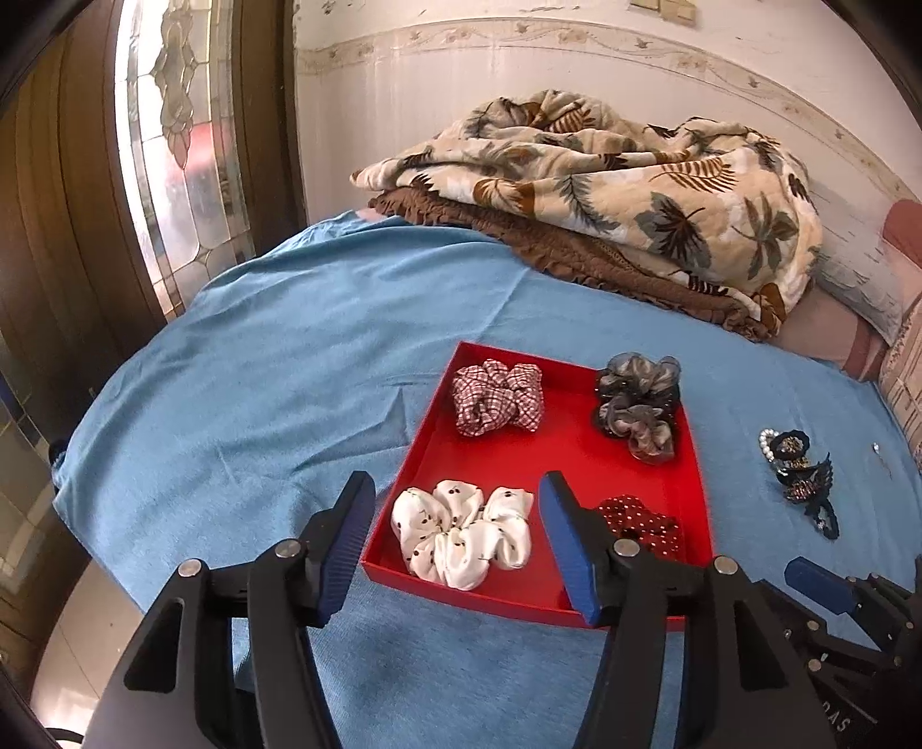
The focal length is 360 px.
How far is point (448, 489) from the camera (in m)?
0.236
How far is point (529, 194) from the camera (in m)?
0.525
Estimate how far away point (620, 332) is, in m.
0.463
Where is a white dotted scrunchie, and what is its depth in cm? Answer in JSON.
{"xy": [461, 532], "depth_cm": 19.2}
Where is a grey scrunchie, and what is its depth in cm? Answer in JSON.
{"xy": [637, 403], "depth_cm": 29.2}
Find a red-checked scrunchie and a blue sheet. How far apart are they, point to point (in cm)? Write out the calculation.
Red-checked scrunchie: at (497, 397), depth ≈ 30.1 cm
Blue sheet: at (287, 358), depth ≈ 38.0 cm
Gap across the image ≈ 23.6 cm
Depth gap = 38.0 - 30.1 = 7.9 cm
Distance = sqrt(gap across the image^2 + depth gap^2) = sqrt(23.6^2 + 7.9^2) = 24.9 cm
